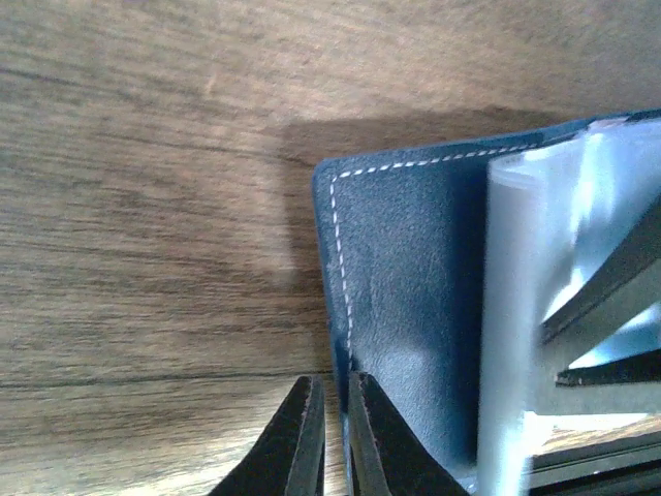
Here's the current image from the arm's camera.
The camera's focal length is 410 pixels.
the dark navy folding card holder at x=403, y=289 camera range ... 9.8 centimeters
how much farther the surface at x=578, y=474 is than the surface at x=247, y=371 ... 7.0 centimeters
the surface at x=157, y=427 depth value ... 9.6 centimeters
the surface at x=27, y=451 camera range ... 8.7 centimeters
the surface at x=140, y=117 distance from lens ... 7.9 centimeters
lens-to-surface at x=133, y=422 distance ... 9.3 centimeters
